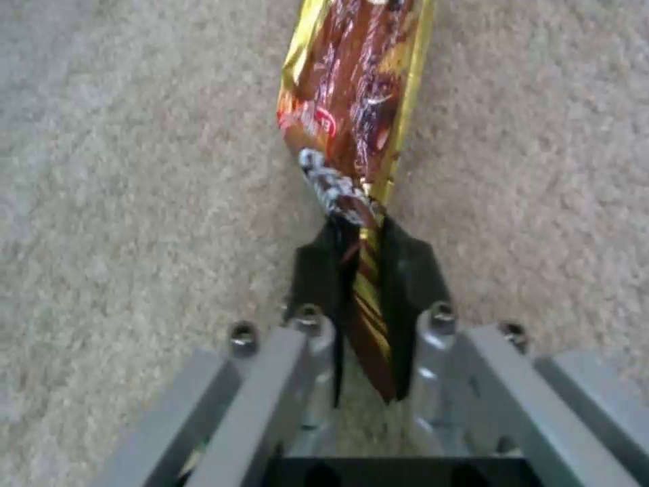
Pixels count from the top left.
How far away does the gold wrapper seen at (x=354, y=115) sit from the point where this was shot in cm?
11 cm
Measure the straight-line distance from the spot at (x=310, y=310) to the gold wrapper seen at (x=354, y=115). Answer in cm.
5 cm
Any idea how far the spot at (x=417, y=30) is from the spot at (x=324, y=82) in cm?
3 cm
For this image, is the camera closer to the spot at (x=324, y=82) or not, when compared with the spot at (x=266, y=393)? True or false?
false
Does the spot at (x=310, y=310) lie farther from the camera than the spot at (x=417, y=30)? True or false?
false
What's the depth of the spot at (x=340, y=229) in this frame in cm?
11 cm
How far is the spot at (x=440, y=334) from me, looking through this camera in cm?
8 cm
